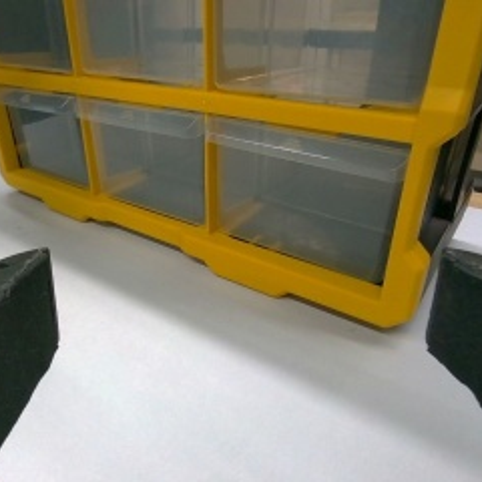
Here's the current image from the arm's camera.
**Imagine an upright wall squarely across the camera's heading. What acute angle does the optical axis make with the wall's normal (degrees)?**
About 29 degrees.

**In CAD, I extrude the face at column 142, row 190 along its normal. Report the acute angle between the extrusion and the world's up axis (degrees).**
About 87 degrees.

